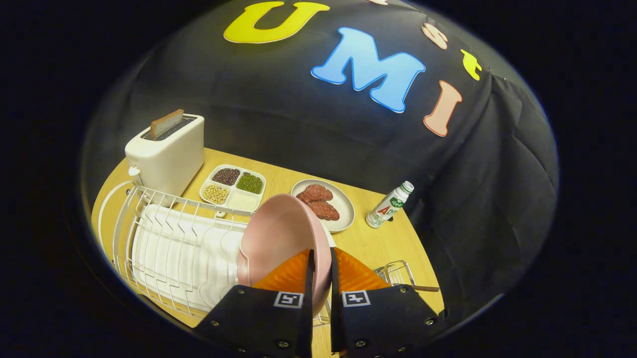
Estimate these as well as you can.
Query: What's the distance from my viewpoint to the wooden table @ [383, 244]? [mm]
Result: 461 millimetres.
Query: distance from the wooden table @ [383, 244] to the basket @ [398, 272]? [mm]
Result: 120 millimetres.
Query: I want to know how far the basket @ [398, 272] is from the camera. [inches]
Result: 14.8 inches.
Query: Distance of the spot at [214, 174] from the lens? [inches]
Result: 15.3 inches.
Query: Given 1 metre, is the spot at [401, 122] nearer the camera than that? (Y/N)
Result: Y.
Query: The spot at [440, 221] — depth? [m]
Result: 0.713 metres.
